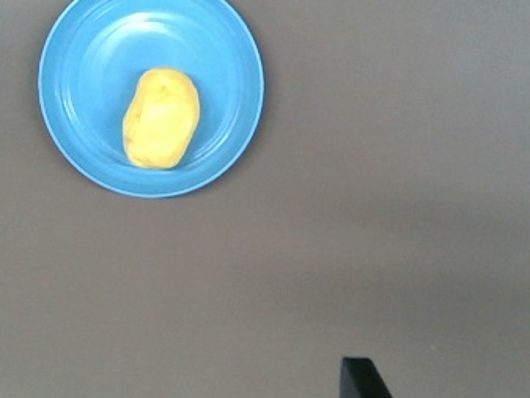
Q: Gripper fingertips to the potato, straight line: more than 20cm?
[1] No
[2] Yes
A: [2]
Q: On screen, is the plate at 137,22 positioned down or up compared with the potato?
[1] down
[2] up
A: [2]
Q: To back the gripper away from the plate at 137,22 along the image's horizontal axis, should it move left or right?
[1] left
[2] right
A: [2]
